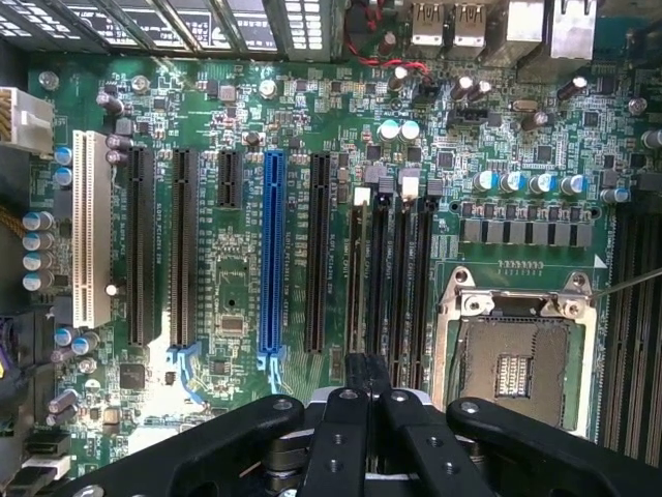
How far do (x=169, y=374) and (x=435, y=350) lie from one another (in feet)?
0.413

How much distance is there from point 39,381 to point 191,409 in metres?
0.067

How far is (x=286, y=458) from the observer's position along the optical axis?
9.9cm

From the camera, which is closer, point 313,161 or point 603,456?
point 603,456

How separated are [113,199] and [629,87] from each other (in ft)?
0.794

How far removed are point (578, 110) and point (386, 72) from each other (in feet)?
0.296

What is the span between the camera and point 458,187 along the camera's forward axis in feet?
0.614

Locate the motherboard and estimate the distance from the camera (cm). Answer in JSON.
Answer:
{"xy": [239, 270], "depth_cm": 18.9}

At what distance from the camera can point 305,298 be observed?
190 millimetres

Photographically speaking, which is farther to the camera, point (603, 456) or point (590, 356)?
point (590, 356)

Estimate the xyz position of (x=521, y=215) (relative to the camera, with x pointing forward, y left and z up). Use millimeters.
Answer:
(188, -89, 17)

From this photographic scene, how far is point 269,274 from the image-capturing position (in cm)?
18.4

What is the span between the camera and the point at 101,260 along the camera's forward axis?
0.179m

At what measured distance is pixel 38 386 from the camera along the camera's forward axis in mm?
178

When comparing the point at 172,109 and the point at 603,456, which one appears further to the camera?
the point at 172,109

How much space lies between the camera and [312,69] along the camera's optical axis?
7.21 inches

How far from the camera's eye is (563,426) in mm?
194

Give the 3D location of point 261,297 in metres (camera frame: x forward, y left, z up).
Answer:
(0.184, 0.031, -0.020)
